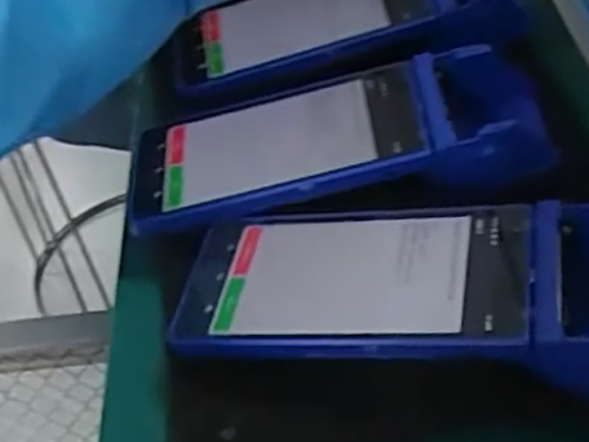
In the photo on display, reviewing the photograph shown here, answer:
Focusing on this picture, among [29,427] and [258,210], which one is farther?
[29,427]

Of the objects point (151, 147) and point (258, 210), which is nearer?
point (258, 210)

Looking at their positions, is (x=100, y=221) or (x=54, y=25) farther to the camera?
(x=100, y=221)

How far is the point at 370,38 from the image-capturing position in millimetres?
494

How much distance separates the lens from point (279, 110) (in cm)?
47.6

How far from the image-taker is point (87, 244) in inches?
52.62

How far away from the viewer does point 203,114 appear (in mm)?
479

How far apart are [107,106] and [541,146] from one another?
25.86 inches

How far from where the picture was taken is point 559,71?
1.979 ft

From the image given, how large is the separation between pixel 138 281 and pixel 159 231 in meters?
0.027

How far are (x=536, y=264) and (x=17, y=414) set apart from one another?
1.272 ft

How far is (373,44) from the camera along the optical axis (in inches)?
19.30

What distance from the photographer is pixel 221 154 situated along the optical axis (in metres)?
0.497

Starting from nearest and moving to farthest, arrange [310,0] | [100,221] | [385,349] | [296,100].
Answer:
[385,349] < [296,100] < [310,0] < [100,221]

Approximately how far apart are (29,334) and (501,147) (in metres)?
0.321

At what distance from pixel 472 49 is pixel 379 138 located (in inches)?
3.00

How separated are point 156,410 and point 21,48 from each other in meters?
0.178

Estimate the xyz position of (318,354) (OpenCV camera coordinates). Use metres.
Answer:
(0.010, 0.058, 0.363)

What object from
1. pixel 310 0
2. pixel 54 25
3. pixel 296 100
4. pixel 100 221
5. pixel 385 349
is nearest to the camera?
pixel 385 349

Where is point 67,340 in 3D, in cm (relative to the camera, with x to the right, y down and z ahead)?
(-14.4, 7.6, 54.5)

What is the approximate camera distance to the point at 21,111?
1.300 feet

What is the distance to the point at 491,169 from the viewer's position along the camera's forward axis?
1.364ft

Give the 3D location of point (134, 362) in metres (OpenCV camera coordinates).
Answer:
(-0.075, 0.067, 0.402)
